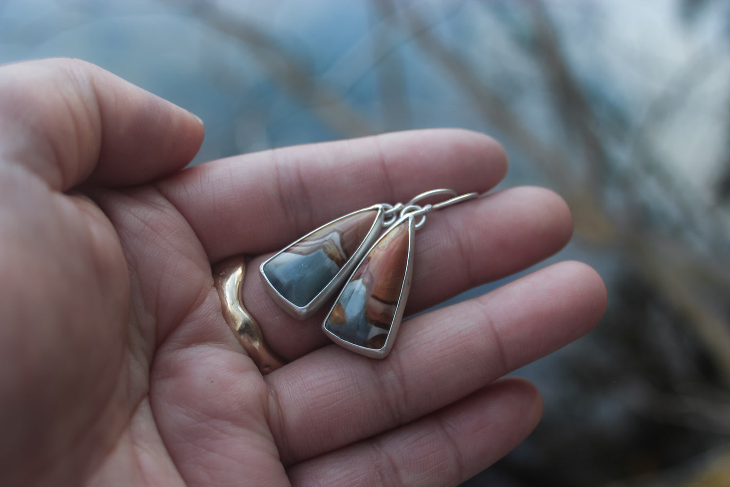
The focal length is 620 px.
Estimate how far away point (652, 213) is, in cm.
17.3
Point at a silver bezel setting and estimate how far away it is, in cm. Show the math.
Location: (398, 306)
Opposite edges: (360, 354), (412, 215)
Span in pixels = √((412 - 360)² + (354 - 215)²) = 148 px
True span ≈ 2.8 cm
Distance from the camera = focal length × true span / span in pixels = 620 × 2.8 / 148 = 11.7 cm
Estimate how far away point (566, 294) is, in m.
0.117
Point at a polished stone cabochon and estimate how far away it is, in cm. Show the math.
Location: (373, 292)
Opposite edges: (350, 342), (407, 220)
Span in pixels = √((407 - 350)² + (342 - 220)²) = 135 px
True span ≈ 2.6 cm
Distance from the camera = focal length × true span / span in pixels = 620 × 2.6 / 135 = 11.9 cm
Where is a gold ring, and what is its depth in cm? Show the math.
Location: (241, 314)
Opposite edges: (220, 262), (267, 373)
Span in pixels = √((267 - 220)² + (373 - 262)²) = 121 px
True span ≈ 2.3 cm
Distance from the camera = focal length × true span / span in pixels = 620 × 2.3 / 121 = 11.8 cm
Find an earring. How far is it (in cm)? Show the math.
Location: (369, 279)
Opposite edges: (294, 316), (476, 194)
Span in pixels = √((476 - 294)² + (316 - 194)²) = 219 px
True span ≈ 4.3 cm
Distance from the camera = focal length × true span / span in pixels = 620 × 4.3 / 219 = 12.2 cm
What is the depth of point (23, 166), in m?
0.093
